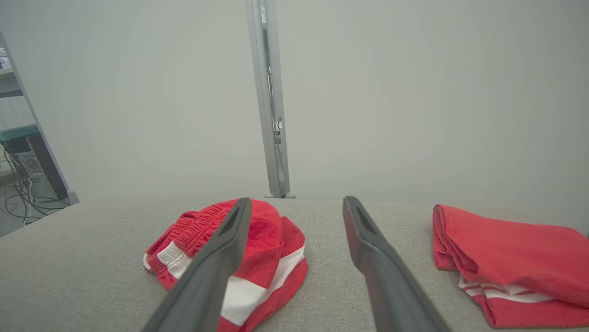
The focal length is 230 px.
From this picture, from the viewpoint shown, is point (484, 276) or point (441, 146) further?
point (441, 146)

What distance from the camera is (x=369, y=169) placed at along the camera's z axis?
2.298ft

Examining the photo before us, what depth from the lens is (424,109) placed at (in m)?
0.600

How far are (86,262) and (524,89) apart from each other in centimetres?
95.8

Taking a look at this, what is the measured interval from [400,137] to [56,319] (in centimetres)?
75.1

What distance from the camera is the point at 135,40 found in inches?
26.53

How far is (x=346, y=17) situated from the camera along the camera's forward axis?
0.556m

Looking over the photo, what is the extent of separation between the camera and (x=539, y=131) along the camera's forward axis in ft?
1.827

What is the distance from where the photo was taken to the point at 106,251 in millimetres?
336

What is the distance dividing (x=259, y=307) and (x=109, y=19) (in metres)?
0.932

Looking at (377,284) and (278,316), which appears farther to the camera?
(278,316)

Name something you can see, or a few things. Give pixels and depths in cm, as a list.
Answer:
- garment (257,258): 20.6 cm

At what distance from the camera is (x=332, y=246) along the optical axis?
1.039ft

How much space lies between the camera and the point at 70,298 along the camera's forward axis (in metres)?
0.260

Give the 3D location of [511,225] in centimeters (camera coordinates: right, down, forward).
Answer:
(29.3, 5.5, 29.5)

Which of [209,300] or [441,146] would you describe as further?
[441,146]

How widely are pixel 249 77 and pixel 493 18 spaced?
2.014 ft

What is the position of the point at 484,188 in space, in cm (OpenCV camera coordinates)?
(55.3, 1.3, 64.5)
